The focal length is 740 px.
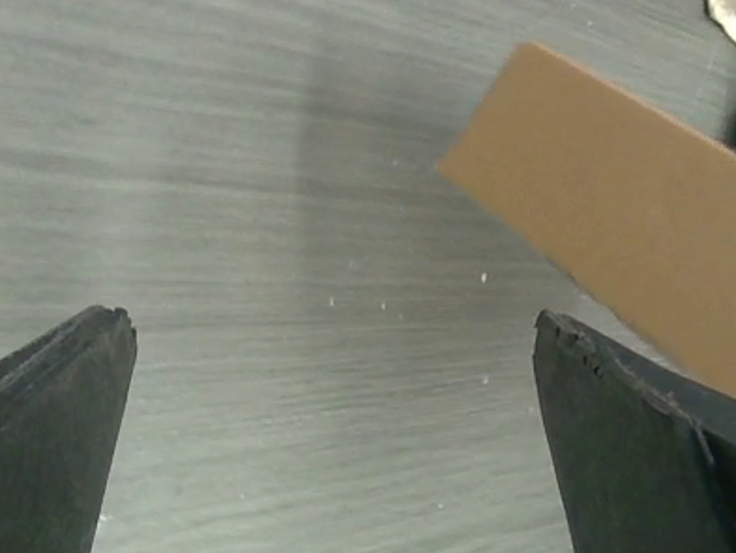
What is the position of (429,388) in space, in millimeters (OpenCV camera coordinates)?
(35, 63, 423)

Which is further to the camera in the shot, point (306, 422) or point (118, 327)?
point (306, 422)

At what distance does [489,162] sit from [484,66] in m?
0.17

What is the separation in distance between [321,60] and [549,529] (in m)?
0.34

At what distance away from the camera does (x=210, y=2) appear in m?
0.33

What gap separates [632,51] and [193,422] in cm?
41.8

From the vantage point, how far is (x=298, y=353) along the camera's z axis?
1.200 ft

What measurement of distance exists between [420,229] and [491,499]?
0.17 m

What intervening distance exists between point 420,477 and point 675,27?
0.41 m

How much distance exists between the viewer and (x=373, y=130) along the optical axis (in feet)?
1.28

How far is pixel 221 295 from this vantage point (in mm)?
337

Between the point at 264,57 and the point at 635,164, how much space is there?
18.2cm

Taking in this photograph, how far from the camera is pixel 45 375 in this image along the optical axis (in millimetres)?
105

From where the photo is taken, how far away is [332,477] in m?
0.38

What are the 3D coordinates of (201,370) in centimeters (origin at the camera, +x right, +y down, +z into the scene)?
(-7.5, 4.2, 33.3)

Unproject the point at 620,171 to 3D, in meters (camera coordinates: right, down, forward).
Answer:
(0.088, -0.037, 0.256)

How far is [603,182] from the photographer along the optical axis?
25.9 cm

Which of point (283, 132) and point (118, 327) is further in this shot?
point (283, 132)

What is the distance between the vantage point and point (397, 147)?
1.315 feet

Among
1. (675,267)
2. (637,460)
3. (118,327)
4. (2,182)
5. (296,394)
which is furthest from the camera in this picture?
(296,394)

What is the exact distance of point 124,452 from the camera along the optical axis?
1.022 ft

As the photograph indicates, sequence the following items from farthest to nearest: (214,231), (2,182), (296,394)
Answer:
(296,394) → (214,231) → (2,182)

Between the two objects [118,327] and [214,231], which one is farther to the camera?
[214,231]
